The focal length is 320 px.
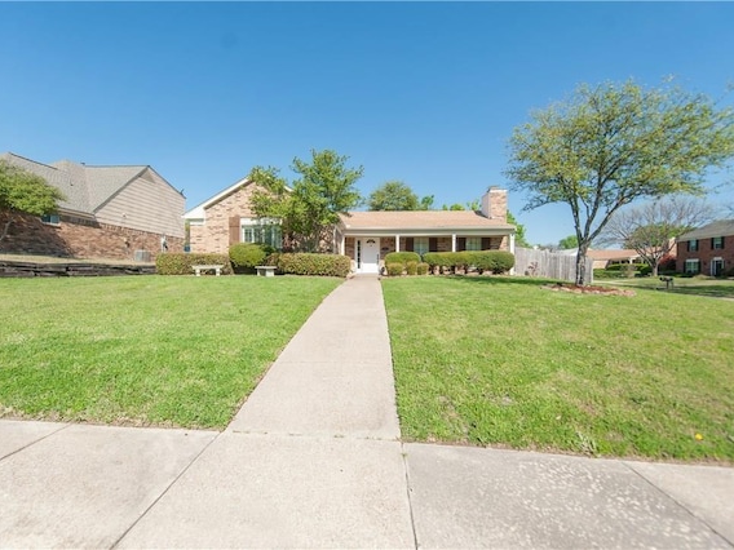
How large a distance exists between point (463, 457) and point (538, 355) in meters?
2.46

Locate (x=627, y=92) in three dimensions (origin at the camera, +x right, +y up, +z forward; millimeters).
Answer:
(7488, 5251, 9242)

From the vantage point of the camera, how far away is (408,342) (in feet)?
16.7

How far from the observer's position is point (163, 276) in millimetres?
13940

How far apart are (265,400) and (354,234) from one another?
16596mm

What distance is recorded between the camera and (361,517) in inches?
77.7

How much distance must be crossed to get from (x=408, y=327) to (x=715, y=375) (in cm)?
397

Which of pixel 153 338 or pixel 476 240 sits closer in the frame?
pixel 153 338

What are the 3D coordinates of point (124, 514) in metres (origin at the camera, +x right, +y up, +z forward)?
(-1.50, -1.49, 1.96)

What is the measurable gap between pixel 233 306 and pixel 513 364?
5847mm

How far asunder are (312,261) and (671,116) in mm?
13090

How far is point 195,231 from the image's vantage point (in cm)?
1711

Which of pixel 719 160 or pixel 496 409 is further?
pixel 719 160

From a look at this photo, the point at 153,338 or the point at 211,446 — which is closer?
the point at 211,446

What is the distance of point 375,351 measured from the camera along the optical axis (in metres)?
4.86

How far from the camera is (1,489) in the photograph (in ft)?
7.03

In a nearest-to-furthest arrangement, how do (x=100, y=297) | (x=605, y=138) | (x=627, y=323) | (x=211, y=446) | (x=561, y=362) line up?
1. (x=211, y=446)
2. (x=561, y=362)
3. (x=627, y=323)
4. (x=100, y=297)
5. (x=605, y=138)

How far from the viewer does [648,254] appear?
130 feet

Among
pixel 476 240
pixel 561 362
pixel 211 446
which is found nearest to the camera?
pixel 211 446

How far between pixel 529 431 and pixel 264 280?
10.5 metres

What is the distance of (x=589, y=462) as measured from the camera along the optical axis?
2.60m

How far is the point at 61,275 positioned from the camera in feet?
40.6

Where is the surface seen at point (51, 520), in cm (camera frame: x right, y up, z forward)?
(-190, -148, 190)
